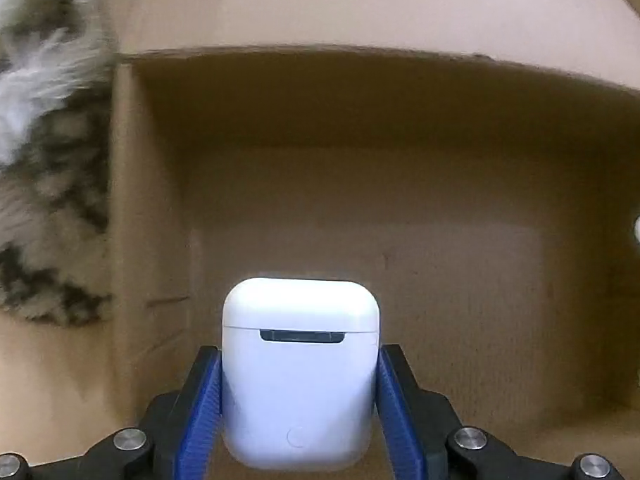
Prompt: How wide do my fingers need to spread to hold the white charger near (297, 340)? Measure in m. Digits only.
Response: 0.039

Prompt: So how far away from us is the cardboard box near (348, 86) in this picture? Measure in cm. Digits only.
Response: 15.5

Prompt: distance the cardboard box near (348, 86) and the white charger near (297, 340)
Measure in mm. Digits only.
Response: 98

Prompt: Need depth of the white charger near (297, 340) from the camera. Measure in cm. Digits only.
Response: 10.5

